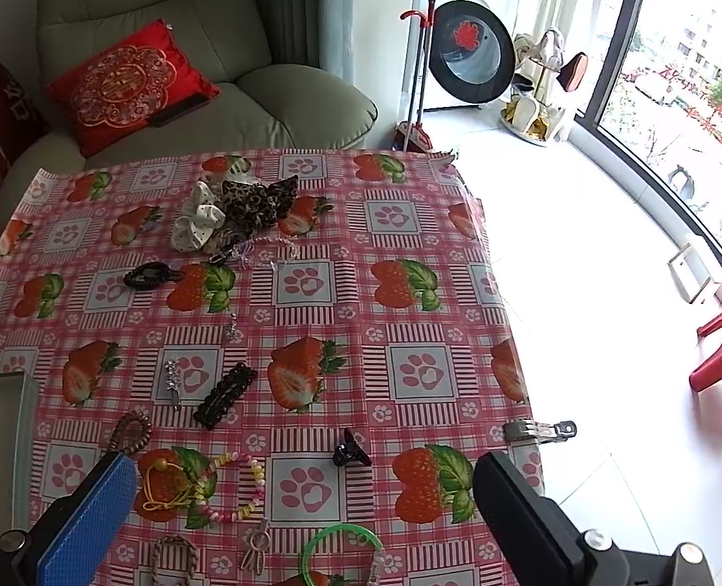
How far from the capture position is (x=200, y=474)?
0.33 meters

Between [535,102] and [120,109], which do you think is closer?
[120,109]

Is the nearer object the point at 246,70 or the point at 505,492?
the point at 505,492

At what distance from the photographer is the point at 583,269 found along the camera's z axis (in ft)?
4.79

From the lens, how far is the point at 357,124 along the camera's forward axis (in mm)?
897

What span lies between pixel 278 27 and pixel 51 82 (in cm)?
76.6

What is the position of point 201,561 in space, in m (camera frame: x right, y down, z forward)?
(-0.139, 0.242, 0.280)

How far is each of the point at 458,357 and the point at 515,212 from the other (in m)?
1.34

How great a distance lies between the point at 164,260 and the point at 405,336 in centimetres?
32.7

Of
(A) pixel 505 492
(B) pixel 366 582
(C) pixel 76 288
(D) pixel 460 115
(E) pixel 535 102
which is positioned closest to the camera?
(A) pixel 505 492

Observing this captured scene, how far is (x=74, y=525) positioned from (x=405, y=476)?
1.111 ft

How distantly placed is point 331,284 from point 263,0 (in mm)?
1229

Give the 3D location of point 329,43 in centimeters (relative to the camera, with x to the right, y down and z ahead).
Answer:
(-6.4, -76.5, 104.6)

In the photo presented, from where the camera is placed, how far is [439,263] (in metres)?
0.53

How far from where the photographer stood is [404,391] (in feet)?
1.35

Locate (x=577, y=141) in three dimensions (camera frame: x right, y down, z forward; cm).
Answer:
(132.4, -93.5, 203.3)

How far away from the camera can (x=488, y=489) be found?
3.78 inches

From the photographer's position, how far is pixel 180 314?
438 mm

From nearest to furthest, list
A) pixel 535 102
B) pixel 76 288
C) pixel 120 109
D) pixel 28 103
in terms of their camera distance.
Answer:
pixel 76 288 → pixel 120 109 → pixel 28 103 → pixel 535 102

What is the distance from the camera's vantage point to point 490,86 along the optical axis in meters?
1.51

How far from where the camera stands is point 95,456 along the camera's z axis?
1.052 feet

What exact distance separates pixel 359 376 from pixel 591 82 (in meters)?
2.30

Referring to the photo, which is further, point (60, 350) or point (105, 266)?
point (105, 266)
